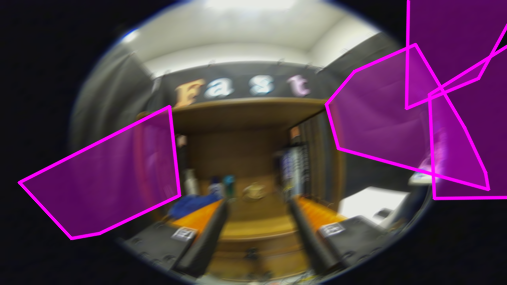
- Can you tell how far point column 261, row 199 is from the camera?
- 53.5 cm
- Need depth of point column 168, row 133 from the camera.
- 42.3 cm
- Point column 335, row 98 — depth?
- 112.9 cm
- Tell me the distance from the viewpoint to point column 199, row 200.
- 40.6 cm
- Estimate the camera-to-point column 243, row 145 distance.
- 62.0 cm
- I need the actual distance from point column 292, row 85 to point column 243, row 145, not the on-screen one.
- 95.9 cm
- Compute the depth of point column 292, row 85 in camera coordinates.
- 112.9 cm
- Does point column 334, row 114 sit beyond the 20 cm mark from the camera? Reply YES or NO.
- YES
